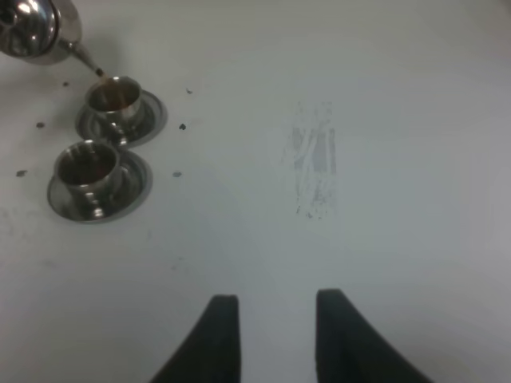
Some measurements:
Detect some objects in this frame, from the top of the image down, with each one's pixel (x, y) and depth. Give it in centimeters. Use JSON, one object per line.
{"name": "metal cup", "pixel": [116, 102], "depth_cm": 52.3}
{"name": "metal saucer", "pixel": [88, 127], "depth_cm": 52.4}
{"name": "metal cup", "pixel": [91, 171], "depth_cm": 46.4}
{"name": "metal saucer", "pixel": [136, 175], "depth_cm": 48.1}

